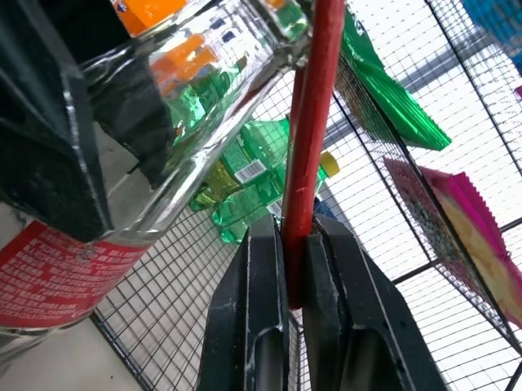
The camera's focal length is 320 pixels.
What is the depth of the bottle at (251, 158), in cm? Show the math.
Actual size ≈ 12.8 cm
Endpoints: (214, 205), (282, 119)
Size in the image = √((282 − 214)² + (205 − 119)²) = 110 px
Depth = focal length × actual size / size in the image = 320 × 12.8 / 110 = 37.2 cm
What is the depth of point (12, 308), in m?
0.093
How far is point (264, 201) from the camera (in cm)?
38.3
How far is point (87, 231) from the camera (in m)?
0.075
